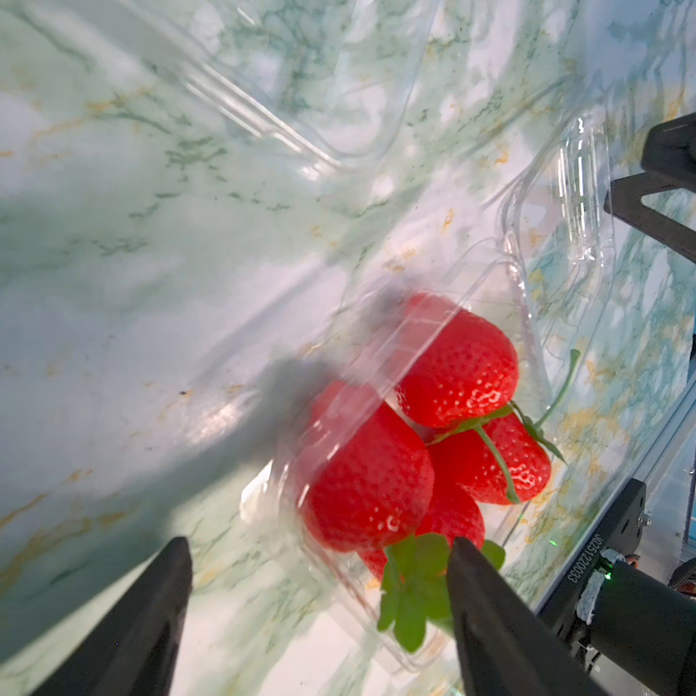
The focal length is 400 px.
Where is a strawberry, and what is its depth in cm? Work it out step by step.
Position in the image: (460, 380)
Endpoints: (452, 422), (466, 310)
Span in pixels = sqrt((466 - 452)**2 + (422 - 310)**2) = 113 px
Real span ~ 3.6 cm
Distance from the camera = focal length * real span / span in pixels = 400 * 3.6 / 113 = 12.7 cm
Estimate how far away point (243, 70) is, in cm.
9.3
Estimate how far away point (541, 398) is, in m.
0.219
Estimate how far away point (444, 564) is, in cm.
11.3
